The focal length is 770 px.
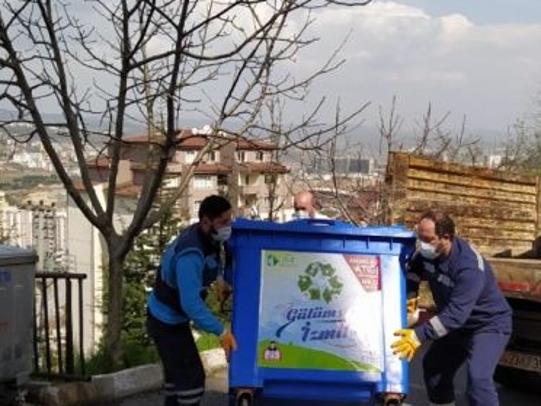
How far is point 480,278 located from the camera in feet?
15.7

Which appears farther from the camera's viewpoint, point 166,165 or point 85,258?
point 85,258

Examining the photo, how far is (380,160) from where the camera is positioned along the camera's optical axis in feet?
35.4

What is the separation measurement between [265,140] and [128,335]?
3047mm

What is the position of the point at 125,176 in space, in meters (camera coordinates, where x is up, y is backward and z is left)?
(0.43, -12.69, 2.36)

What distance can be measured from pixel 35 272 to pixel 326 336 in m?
2.31

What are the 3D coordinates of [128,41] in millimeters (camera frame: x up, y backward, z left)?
(1169, -5582, 1025)

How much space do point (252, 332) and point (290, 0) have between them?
8.61 feet

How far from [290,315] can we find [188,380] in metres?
0.83

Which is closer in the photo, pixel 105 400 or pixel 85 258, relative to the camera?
pixel 105 400

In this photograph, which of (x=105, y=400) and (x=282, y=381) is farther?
(x=105, y=400)

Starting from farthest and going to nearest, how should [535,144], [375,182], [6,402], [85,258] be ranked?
[85,258]
[535,144]
[375,182]
[6,402]

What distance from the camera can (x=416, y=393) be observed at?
258 inches

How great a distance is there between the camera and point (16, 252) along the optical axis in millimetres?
5315

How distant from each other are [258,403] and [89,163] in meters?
2.89

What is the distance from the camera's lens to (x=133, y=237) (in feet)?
20.5

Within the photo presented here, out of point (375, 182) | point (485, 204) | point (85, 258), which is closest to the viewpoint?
point (485, 204)

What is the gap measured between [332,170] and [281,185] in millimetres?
810

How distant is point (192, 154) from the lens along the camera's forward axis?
24.8ft

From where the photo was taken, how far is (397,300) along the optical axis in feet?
15.0

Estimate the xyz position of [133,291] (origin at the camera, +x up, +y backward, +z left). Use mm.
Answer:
(-2517, -22272, 3905)

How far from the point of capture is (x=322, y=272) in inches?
178

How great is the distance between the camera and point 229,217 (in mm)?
4607
